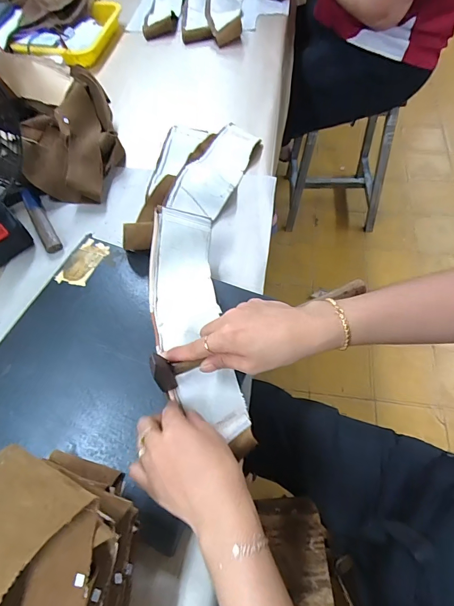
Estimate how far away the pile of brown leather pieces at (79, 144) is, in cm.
61.4
